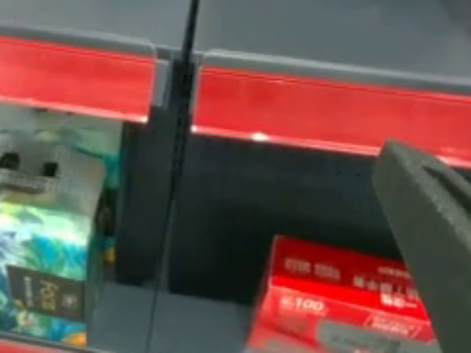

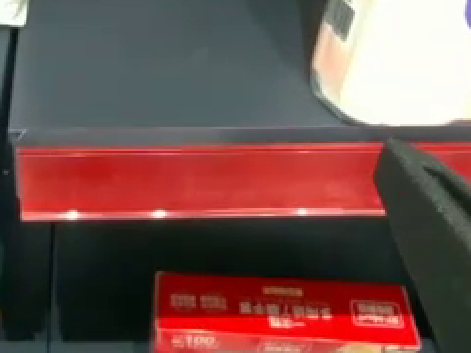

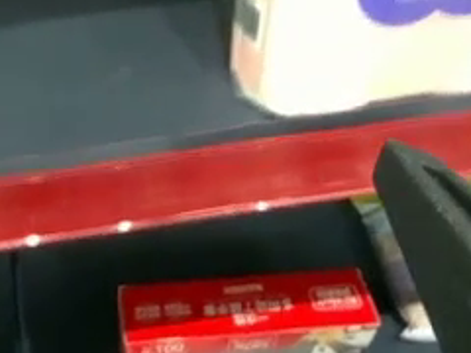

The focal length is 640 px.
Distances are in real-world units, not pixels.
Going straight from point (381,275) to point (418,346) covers 3.5 inches.
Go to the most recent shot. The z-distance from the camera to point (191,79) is 15.0 inches.
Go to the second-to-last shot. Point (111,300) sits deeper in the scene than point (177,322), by 4.7 inches.
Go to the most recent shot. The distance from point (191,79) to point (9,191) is 5.1 inches.
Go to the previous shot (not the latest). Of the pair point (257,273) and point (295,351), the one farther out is point (257,273).
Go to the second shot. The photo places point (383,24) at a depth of 12.7 inches.
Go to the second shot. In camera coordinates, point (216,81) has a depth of 14.4 inches.
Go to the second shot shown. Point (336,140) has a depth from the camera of 14.0 inches.
